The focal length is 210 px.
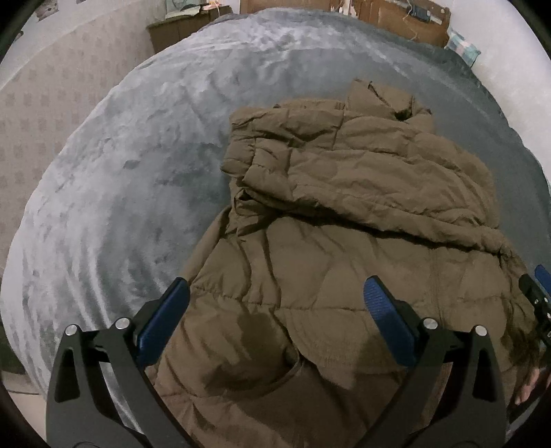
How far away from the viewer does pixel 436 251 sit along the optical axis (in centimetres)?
17.4

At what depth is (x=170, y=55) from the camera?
0.581 m

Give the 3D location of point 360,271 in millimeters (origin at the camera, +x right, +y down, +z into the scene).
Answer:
(78, 46, 179)

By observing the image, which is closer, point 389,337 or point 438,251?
point 389,337

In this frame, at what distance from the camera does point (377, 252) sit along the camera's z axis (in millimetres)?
186

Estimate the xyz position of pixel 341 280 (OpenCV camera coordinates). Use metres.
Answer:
(0.060, 0.053, 0.180)

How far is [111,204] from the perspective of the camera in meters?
0.239

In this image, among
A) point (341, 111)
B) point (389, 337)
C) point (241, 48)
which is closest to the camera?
point (389, 337)

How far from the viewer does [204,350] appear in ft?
0.470

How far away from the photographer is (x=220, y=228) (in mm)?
219

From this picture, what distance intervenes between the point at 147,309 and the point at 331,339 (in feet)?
0.465

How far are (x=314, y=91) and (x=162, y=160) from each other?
1.240 ft

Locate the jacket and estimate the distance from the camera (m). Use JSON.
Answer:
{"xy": [344, 241], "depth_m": 0.205}

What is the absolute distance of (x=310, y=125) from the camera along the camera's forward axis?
0.826 feet

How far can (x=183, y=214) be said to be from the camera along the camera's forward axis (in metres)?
0.245

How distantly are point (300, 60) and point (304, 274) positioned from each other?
0.671 meters

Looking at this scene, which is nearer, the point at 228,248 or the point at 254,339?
the point at 254,339

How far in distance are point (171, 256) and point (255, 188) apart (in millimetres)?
124
